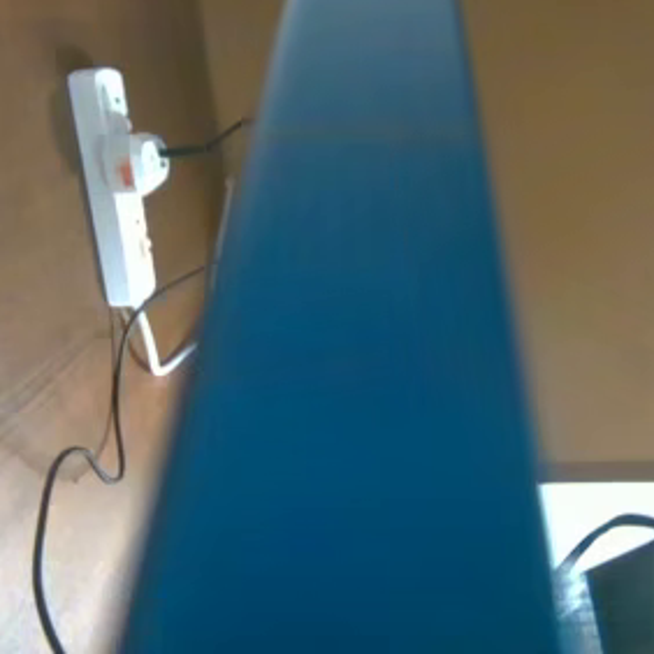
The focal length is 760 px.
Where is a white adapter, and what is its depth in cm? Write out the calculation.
Pixel: (124, 165)
Edges: (108, 67), (147, 296)
Apparent size = √((147 − 108)² + (296 − 67)²) = 232 px
Actual size ≈ 20.5 cm
Distance from the camera = focal length × actual size / apparent size = 760 × 20.5 / 232 = 67.2 cm
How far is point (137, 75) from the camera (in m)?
0.767
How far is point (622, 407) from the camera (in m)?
1.079
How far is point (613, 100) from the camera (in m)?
0.970
